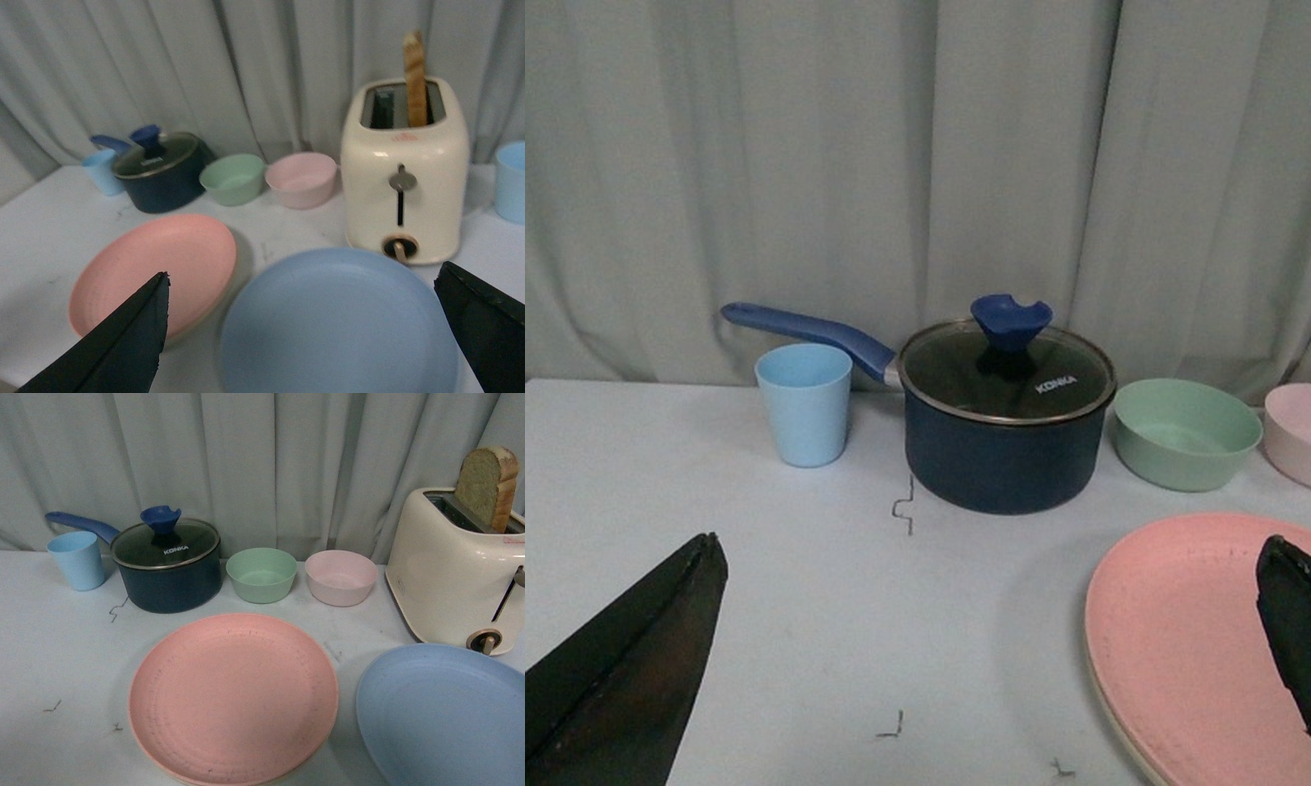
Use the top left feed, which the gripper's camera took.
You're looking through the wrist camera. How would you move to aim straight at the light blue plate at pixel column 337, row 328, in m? right 0.068 meters and down 0.216 meters
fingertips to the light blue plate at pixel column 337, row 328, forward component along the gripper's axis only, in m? approx. 0.151 meters
